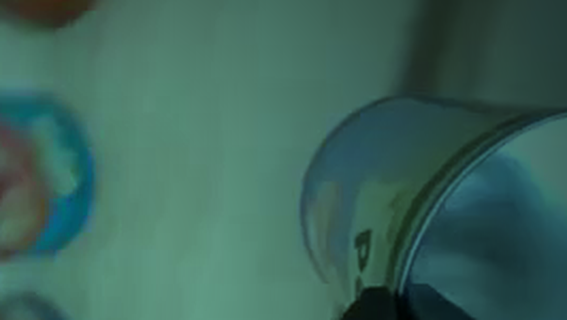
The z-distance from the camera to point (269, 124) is 263 millimeters.
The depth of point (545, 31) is 273 millimeters.
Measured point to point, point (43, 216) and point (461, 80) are 171 millimeters apart.
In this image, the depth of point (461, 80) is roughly 283 millimeters.
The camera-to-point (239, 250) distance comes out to 265 millimeters.
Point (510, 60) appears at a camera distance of 277 millimeters.
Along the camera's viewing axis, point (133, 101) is 281 millimeters out.
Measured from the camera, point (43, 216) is 255 millimeters away.
